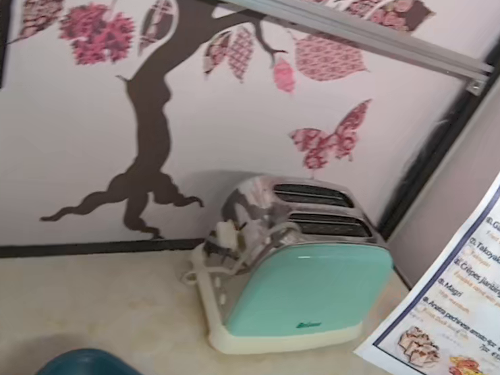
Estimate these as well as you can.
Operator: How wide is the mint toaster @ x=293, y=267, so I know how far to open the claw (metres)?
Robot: 0.30
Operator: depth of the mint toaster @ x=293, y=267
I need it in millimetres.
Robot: 592
